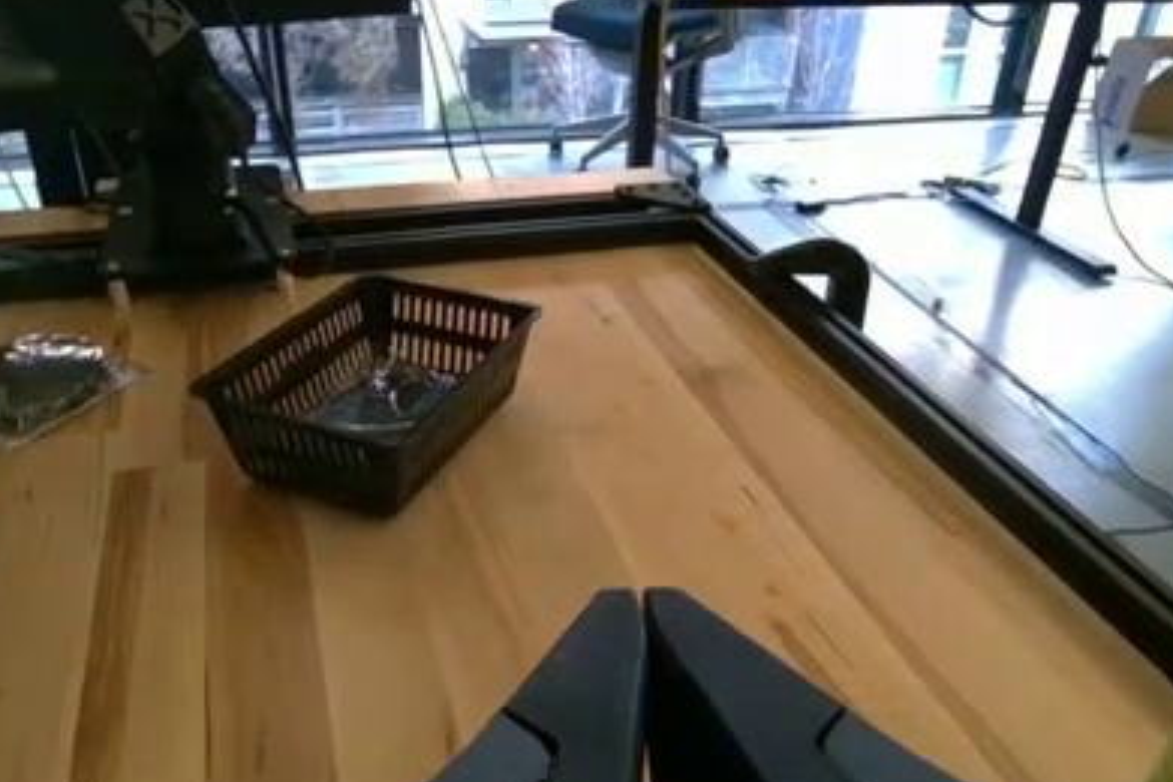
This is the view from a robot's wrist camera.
From this vantage point, how far off is the black basket near <452, 332> in centimetres? Answer in JSON.
Answer: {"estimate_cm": 55}
In the real world, how wide is the black basket near <452, 332> in centimetres? Answer in JSON.
Answer: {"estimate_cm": 17}
